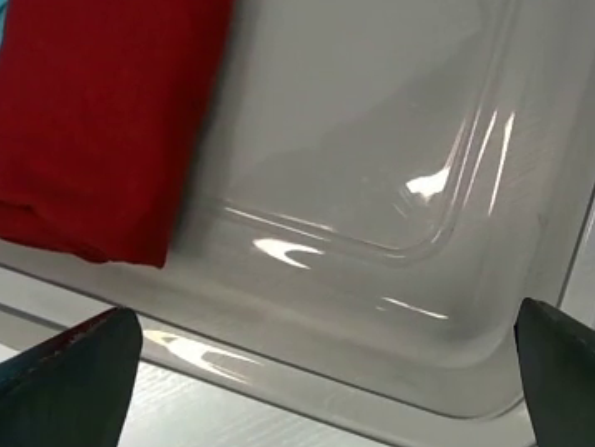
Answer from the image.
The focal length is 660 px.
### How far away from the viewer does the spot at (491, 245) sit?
Approximately 0.320 m.

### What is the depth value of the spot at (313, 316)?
Approximately 0.338 m.

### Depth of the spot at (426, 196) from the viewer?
Approximately 0.329 m.

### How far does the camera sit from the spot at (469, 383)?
Approximately 0.307 m.

